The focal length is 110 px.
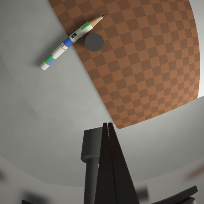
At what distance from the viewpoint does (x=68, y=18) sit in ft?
0.46

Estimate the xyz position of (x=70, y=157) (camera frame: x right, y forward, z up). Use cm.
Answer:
(-56.8, 175.7, -100.8)

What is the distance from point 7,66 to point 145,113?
1.193 feet

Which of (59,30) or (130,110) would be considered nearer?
(59,30)

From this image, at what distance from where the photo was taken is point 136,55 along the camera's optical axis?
0.588ft

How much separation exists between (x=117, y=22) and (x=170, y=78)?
0.517ft

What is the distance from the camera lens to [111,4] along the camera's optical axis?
0.13m

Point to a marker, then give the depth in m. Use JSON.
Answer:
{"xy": [70, 41], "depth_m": 0.152}

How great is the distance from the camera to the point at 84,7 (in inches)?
5.09

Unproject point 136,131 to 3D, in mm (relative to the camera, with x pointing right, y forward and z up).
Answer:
(444, 1327, -376)

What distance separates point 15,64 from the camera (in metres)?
0.18

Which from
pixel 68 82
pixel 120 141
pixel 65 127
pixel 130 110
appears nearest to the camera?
pixel 68 82

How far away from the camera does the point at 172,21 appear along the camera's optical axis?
13.4 centimetres

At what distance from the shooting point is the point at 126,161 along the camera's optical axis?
188.9 centimetres

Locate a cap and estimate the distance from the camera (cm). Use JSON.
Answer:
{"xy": [94, 42], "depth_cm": 14.4}

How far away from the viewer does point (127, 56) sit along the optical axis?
0.18 metres

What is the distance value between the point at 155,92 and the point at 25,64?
0.960 feet

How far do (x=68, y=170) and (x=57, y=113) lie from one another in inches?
104.70

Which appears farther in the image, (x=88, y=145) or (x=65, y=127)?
(x=88, y=145)
